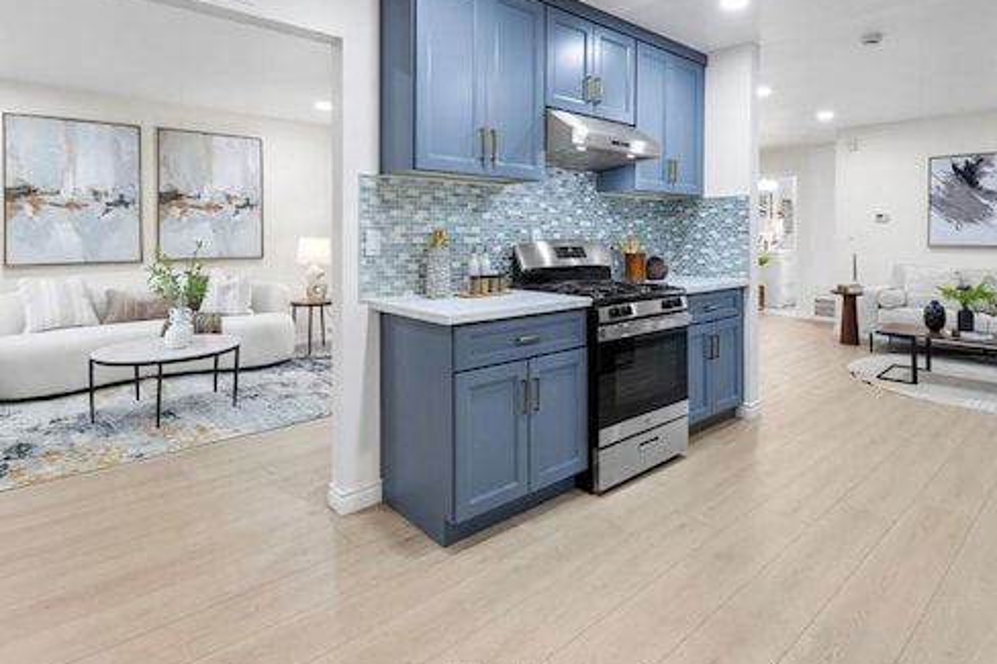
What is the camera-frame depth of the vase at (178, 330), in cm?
408.2
